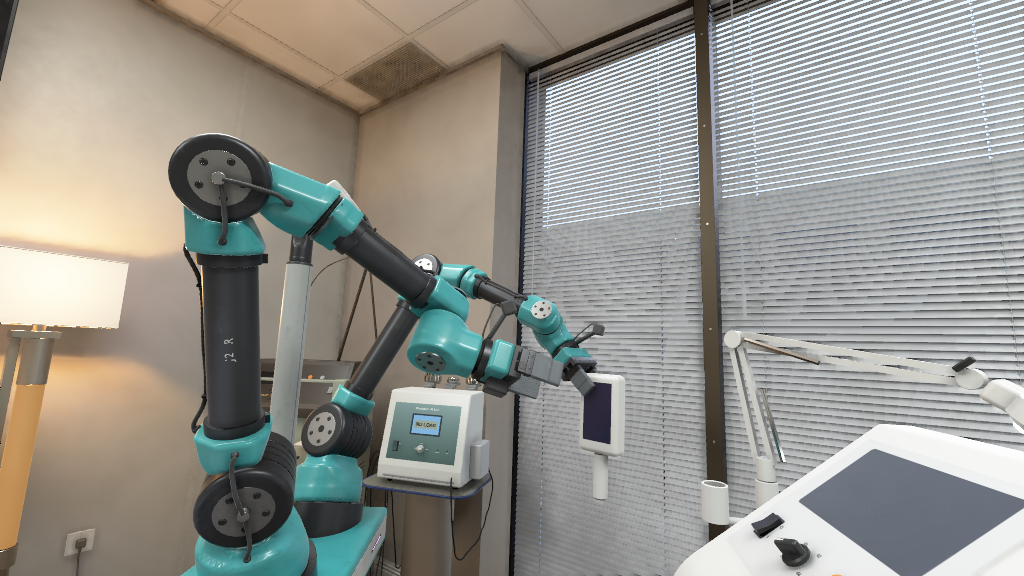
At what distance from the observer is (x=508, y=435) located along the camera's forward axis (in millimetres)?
2105

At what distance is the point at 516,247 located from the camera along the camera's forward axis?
7.382 feet

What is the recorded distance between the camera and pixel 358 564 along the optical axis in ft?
2.75

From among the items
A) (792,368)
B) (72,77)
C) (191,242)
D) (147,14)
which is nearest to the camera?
(191,242)

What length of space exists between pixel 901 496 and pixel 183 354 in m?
2.56

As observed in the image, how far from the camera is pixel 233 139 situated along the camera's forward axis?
533mm

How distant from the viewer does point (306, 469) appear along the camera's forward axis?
983 millimetres

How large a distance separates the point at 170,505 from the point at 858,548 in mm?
2592

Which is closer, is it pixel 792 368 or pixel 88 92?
pixel 792 368

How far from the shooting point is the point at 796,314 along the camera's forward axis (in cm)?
153.3

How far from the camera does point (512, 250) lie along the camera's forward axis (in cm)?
221.9

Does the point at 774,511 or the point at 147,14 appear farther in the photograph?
the point at 147,14

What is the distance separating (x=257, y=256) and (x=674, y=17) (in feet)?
6.88

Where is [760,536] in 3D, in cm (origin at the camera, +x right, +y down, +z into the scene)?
(30.9, 30.9, 53.2)

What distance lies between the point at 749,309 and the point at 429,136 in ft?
6.19

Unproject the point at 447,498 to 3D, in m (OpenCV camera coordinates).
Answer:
(-0.232, 0.756, 1.538)

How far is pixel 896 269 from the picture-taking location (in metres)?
1.39

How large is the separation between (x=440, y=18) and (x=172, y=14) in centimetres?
130.3

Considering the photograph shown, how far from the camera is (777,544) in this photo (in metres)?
0.47

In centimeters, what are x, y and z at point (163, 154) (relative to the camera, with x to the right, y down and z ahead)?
(-165.7, -63.5, 203.7)

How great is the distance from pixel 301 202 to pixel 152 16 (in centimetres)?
233.9

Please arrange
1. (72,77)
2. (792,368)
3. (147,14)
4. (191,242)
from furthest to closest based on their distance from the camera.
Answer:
(147,14)
(72,77)
(792,368)
(191,242)
